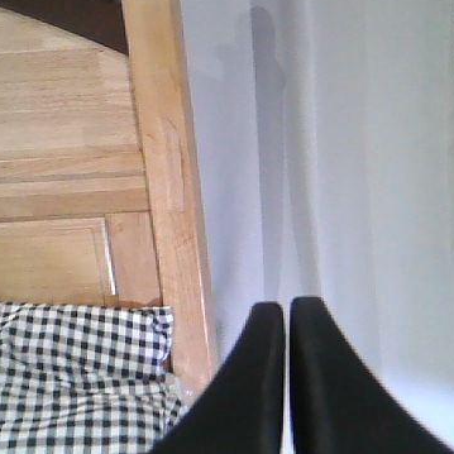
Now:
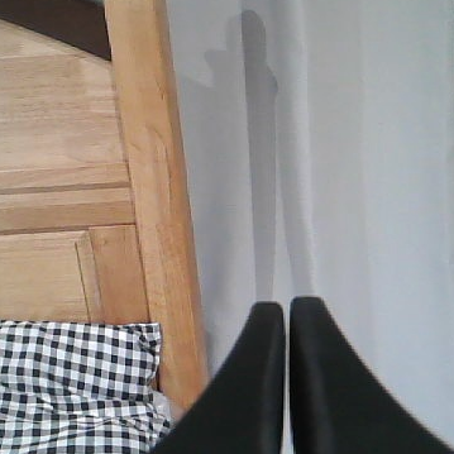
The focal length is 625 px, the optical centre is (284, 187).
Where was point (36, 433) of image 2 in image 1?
[55, 408]
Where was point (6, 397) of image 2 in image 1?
[27, 375]
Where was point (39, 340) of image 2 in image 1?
[57, 322]
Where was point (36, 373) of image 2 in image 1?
[54, 353]
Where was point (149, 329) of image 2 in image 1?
[162, 312]
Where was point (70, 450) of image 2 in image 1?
[88, 424]
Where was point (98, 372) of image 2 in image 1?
[113, 352]
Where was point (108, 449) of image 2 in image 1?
[124, 423]
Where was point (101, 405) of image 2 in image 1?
[116, 383]
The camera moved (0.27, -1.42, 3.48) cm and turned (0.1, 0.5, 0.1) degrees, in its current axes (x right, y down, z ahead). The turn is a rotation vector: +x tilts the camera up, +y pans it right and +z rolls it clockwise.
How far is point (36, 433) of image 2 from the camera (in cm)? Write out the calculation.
In image 1: (55, 408)
Lens distortion: small
Without the rotation = (55, 408) rotated by (-0.1, -0.5, -0.1) degrees = (49, 410)
Shift in y = 410 - 433 = -23 px
Pixels from centre = 410 - 187 = 223 px
Depth = (focal length * move down - pixels from centre * move ahead) / shift = (625 * (-1.42) - 223 * 3.48) / (-23) = (-887.5 - 776.04) / (-23) = -1663.54 / (-23) = 72.3 cm
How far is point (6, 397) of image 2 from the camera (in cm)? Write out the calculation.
In image 1: (27, 375)
Lens distortion: small
Without the rotation = (27, 375) rotated by (-0.1, -0.5, -0.1) degrees = (21, 377)
Shift in y = 377 - 397 = -20 px
Pixels from centre = 377 - 187 = 190 px
Depth = (focal length * move down - pixels from centre * move ahead) / shift = (625 * (-1.42) - 190 * 3.48) / (-20) = (-887.5 - 661.2) / (-20) = -1548.7 / (-20) = 77.4 cm
